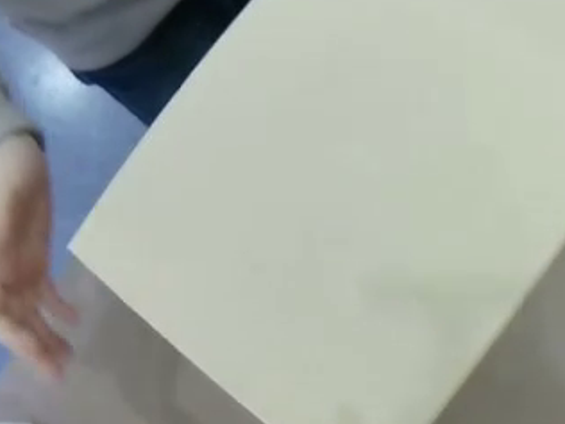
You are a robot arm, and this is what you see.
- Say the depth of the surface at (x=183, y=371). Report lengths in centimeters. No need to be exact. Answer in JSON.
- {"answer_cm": 45}
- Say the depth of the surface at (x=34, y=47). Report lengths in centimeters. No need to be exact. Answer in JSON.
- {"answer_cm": 181}
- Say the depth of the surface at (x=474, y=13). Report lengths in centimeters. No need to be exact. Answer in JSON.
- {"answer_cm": 33}
